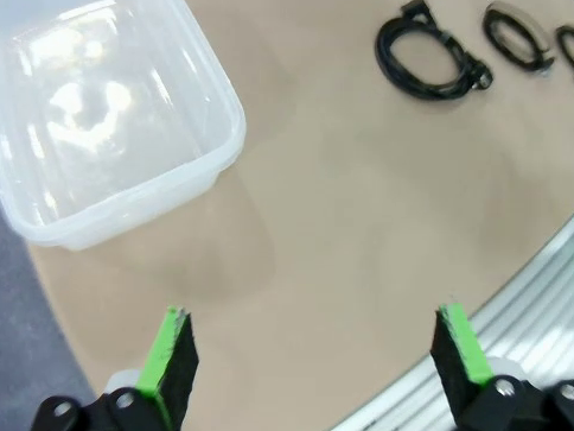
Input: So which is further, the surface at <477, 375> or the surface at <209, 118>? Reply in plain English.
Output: Farther: the surface at <209, 118>
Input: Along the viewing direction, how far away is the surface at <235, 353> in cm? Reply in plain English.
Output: The surface at <235, 353> sits about 38.7 centimetres away.
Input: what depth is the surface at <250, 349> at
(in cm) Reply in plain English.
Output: It's 39.2 centimetres away.
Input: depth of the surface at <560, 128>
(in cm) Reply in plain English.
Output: Approximately 59.7 centimetres.
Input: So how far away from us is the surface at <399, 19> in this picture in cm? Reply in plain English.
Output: Looks like 56.6 centimetres.
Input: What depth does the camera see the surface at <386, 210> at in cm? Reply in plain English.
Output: That's 47.1 centimetres.
